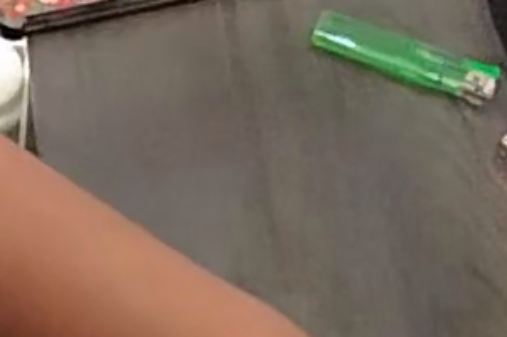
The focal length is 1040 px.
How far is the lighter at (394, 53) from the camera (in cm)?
47.0
